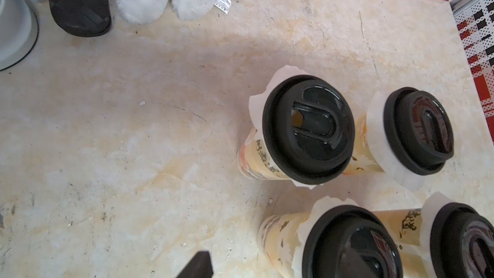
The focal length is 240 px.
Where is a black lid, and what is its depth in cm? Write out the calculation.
Location: (308, 119)
Edges: (262, 129), (354, 129)
Size in the image = 354 − 262 = 92 px
True size ≈ 8.0 cm
Distance = focal length × true size ÷ size in the image = 240 × 8.0 ÷ 92 = 20.9 cm
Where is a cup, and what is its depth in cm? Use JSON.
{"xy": [449, 245], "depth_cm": 22.1}
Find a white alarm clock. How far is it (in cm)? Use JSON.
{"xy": [0, 12], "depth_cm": 24.6}
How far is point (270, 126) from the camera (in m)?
0.189
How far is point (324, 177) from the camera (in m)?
0.195
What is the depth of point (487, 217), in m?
0.523
